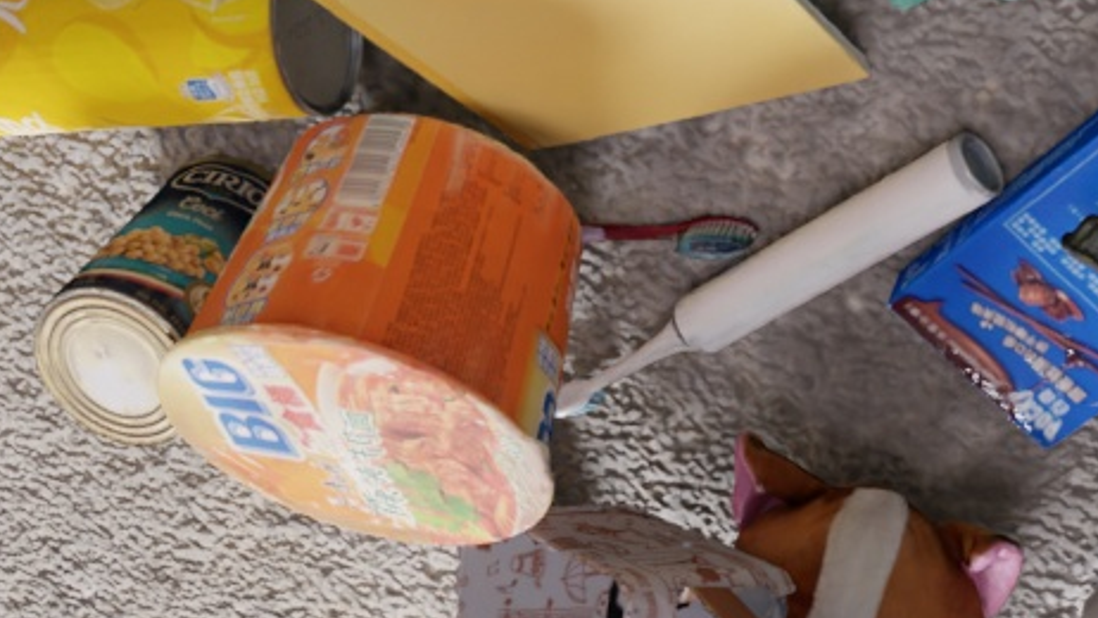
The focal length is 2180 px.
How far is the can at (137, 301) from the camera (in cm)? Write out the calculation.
Endpoints: (218, 157), (109, 440)
Physical size ≈ 12.3 cm
Apparent size = sqrt((218 - 109)^2 + (440 - 157)^2) = 303 px
Distance from the camera = focal length * physical size / apparent size = 2180 * 12.3 / 303 = 88.5 cm
